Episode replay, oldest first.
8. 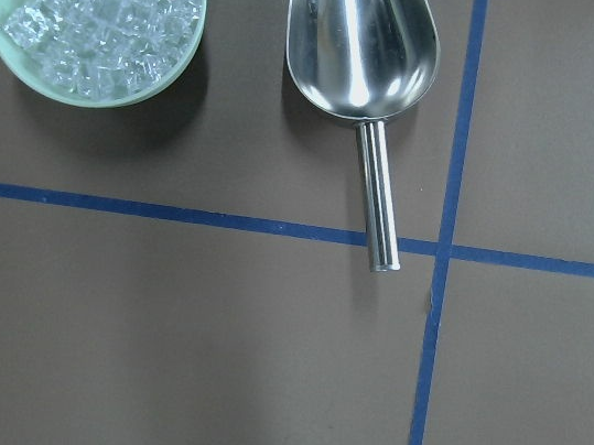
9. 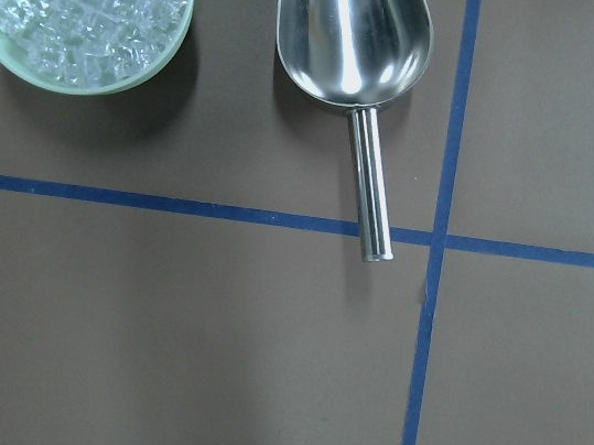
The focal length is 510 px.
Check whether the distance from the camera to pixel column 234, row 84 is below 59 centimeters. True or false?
true
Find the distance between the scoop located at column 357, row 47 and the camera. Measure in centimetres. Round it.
34 centimeters
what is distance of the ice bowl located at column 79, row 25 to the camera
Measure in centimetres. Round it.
32 centimeters
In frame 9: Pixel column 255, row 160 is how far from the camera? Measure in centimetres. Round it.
36 centimeters
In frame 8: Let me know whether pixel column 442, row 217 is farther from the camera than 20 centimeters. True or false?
true
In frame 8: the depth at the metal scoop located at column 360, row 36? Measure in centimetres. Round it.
35 centimeters
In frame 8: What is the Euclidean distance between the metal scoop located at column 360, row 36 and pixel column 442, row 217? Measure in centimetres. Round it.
14 centimeters
